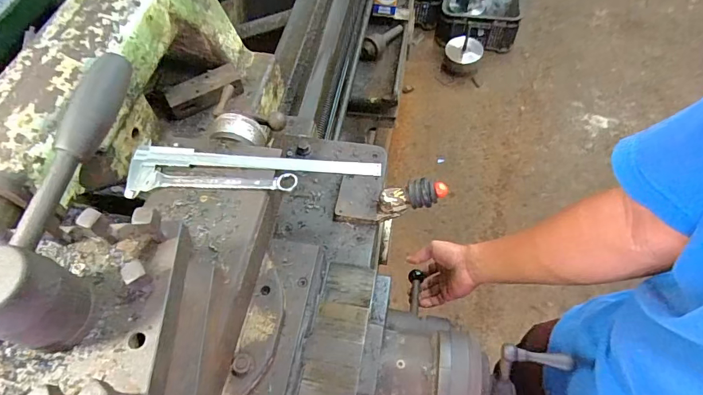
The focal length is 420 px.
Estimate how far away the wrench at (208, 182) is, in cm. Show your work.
Edge pixels: (146, 179), (299, 180)
Actual size parallel to the image plane ≈ 17.0 cm
Size in pixels = √((299 − 146)² + (180 − 179)²) = 153 px
Distance = focal length × actual size / size in pixels = 420 × 17.0 / 153 = 46.7 cm
